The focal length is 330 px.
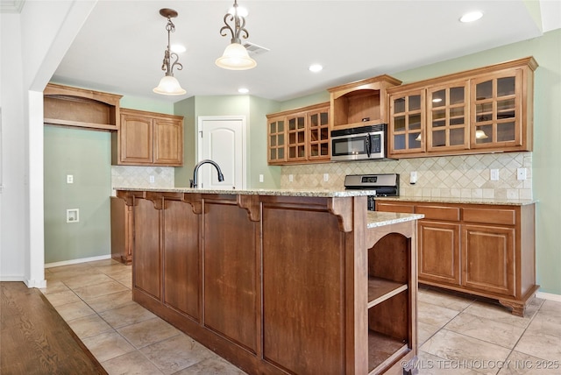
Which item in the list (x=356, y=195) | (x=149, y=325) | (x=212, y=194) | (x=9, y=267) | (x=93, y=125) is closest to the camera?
(x=356, y=195)

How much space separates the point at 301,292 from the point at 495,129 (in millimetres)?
2610

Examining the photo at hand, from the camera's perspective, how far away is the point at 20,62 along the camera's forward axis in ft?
12.3

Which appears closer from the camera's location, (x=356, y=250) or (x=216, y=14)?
(x=356, y=250)

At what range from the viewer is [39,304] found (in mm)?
2990

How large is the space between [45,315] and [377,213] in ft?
9.05

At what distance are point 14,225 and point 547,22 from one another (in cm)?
579

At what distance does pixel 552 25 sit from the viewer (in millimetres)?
3033

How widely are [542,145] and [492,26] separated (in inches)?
46.5

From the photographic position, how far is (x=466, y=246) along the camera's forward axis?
302 centimetres

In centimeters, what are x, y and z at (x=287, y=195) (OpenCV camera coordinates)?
(4, 4, 158)

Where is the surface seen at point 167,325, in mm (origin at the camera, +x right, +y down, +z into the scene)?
(-865, 1060, 2562)

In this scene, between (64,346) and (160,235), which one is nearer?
(64,346)

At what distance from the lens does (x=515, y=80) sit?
2980 millimetres

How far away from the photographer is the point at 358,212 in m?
1.44

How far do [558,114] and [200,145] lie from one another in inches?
171

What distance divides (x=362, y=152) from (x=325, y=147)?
717 mm

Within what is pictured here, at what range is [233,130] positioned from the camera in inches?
206

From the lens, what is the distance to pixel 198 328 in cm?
228

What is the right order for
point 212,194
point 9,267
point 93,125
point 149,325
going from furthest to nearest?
point 93,125 → point 9,267 → point 149,325 → point 212,194

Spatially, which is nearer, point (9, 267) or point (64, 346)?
point (64, 346)

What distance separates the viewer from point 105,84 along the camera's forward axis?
4617 millimetres

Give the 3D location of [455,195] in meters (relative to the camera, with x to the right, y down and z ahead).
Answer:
(1.90, 0.09, 3.63)
